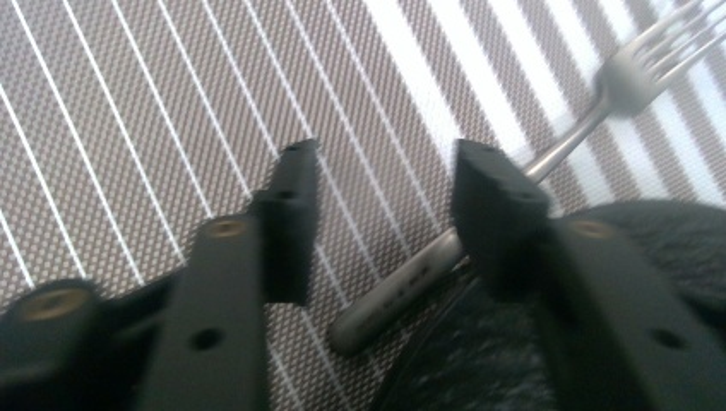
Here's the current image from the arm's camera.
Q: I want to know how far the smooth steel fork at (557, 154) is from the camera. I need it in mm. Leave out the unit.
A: 134
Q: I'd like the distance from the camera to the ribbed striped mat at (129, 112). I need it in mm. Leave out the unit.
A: 113
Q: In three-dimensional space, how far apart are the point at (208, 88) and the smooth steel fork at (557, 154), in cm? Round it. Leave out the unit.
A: 12
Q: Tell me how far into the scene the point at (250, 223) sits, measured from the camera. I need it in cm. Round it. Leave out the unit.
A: 8
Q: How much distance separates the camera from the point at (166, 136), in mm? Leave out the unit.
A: 114
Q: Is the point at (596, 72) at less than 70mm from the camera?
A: no
